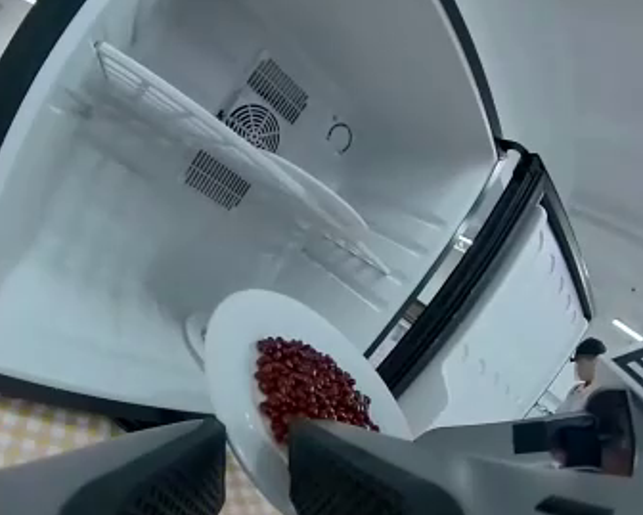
From where the picture was taken, the surface at (x=266, y=425) is about 113 mm away.
The camera sees the surface at (x=324, y=358) at a depth of 159 mm.
In camera coordinates, the surface at (x=224, y=31) has a depth of 283 mm.
Comparing the surface at (x=198, y=186) with the surface at (x=266, y=270), the object at greater depth is the surface at (x=266, y=270).
